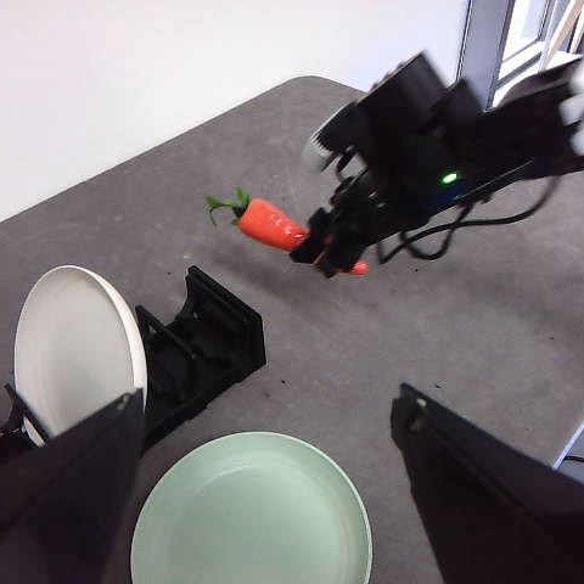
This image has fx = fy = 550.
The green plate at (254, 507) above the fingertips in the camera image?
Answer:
no
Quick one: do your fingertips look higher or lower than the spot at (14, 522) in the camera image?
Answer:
higher
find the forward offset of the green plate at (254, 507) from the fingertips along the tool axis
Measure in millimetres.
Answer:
287 mm
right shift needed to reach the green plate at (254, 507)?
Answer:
no
